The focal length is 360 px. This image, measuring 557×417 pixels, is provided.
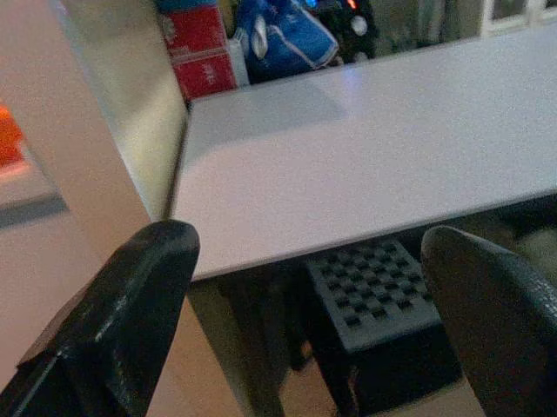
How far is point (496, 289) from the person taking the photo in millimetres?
72

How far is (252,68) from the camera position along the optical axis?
932 mm

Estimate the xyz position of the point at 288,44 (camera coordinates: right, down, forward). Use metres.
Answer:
(0.018, -0.427, 0.925)

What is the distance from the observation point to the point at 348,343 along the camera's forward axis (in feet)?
2.497

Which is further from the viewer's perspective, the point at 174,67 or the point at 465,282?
the point at 174,67

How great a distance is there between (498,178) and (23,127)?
0.490 metres

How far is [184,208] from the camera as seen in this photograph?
432mm

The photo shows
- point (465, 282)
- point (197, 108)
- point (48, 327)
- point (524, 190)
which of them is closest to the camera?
point (48, 327)

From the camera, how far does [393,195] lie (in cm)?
39.3

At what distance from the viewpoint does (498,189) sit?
0.376 metres

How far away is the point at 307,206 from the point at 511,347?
1.085 ft

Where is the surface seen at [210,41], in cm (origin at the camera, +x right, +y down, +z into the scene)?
(-16.9, -39.6, 83.8)

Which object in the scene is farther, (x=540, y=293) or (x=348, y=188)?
(x=348, y=188)

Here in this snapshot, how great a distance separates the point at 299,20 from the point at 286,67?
127 millimetres

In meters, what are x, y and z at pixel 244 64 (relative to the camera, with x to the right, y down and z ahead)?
(-0.095, -0.365, 0.902)

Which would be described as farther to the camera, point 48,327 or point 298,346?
point 298,346

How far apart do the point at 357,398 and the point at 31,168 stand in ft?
2.430

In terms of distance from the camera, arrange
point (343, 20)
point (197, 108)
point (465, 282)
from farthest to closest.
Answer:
point (343, 20), point (197, 108), point (465, 282)

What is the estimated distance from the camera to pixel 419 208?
36.8 centimetres

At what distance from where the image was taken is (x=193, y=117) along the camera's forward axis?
2.474 feet

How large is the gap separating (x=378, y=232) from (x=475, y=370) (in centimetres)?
27.0

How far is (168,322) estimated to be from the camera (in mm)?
82

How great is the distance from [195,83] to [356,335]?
0.705 metres
